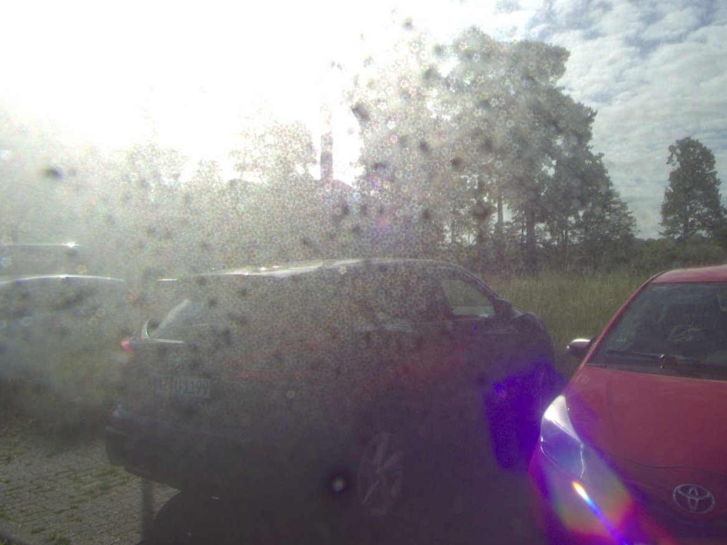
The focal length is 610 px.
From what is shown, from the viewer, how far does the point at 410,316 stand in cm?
438

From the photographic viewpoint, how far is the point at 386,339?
364cm

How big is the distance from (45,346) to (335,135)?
13.4 m

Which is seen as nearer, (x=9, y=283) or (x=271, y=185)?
(x=9, y=283)

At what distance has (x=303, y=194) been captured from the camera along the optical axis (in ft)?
221

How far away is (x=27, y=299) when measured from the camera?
9503 mm

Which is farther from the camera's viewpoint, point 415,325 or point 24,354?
point 24,354

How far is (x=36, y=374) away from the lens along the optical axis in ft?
24.0

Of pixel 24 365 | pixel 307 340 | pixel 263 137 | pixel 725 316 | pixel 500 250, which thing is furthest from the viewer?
pixel 263 137

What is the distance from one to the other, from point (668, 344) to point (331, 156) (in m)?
17.0

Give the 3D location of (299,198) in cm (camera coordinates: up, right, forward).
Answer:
(774, -676, 6751)

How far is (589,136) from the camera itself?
45.6 m

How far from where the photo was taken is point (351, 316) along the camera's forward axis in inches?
144

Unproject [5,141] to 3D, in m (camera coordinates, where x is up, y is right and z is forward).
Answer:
(6.29, -17.65, 32.56)

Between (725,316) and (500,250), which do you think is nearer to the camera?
(725,316)

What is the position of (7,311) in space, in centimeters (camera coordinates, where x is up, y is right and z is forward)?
(-56, -520, 968)

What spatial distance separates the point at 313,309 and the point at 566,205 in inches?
1776

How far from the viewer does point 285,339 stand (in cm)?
334

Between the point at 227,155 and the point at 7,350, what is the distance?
66.2 metres

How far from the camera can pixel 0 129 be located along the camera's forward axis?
3392 cm

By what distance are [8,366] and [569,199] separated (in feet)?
141

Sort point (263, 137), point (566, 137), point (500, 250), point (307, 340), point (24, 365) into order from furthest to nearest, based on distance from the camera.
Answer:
point (263, 137) > point (500, 250) > point (566, 137) > point (24, 365) > point (307, 340)

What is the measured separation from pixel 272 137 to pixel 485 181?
83.8 feet
